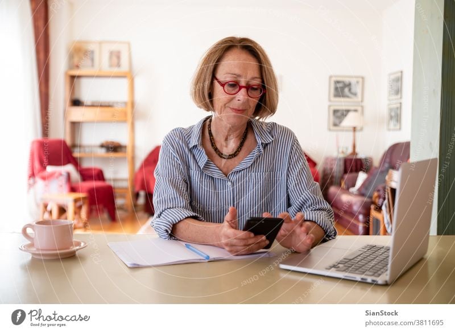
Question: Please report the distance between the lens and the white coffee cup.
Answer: 1.54 m

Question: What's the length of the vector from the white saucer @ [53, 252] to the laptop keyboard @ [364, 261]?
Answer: 0.70 m

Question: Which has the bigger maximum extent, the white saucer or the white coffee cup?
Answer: The white saucer

